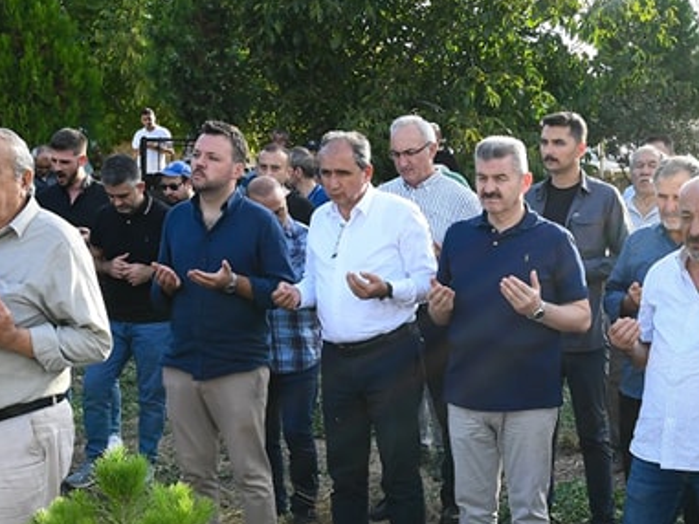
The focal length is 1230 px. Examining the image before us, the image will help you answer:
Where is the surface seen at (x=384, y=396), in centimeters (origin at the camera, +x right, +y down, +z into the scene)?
(17, 63, 575)

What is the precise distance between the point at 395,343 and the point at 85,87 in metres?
19.3

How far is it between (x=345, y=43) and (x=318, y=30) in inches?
15.4

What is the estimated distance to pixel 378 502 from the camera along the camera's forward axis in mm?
7359

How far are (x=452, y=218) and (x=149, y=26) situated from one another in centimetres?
961

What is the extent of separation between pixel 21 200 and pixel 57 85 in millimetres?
19685

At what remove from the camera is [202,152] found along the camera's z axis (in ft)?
19.9

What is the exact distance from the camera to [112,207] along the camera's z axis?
8032 millimetres

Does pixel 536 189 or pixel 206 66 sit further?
pixel 206 66

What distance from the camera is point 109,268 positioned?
7.67 meters

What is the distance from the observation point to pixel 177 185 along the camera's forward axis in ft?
30.2

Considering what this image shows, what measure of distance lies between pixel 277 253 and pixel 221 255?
27 centimetres

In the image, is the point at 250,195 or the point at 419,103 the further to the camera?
the point at 419,103

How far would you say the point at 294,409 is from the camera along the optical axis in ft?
24.0

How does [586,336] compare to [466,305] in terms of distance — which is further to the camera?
[586,336]

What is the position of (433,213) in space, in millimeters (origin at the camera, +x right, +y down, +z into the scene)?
(467, -265, 6770)

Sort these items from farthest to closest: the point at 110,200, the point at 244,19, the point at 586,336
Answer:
the point at 244,19, the point at 110,200, the point at 586,336

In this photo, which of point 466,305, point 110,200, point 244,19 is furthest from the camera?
point 244,19

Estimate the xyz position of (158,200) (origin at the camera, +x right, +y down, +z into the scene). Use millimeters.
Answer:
(-1269, -407, 8594)

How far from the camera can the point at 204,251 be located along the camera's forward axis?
616 centimetres

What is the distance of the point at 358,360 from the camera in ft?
18.9

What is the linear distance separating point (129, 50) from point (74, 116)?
8.26 ft

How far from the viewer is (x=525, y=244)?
209 inches
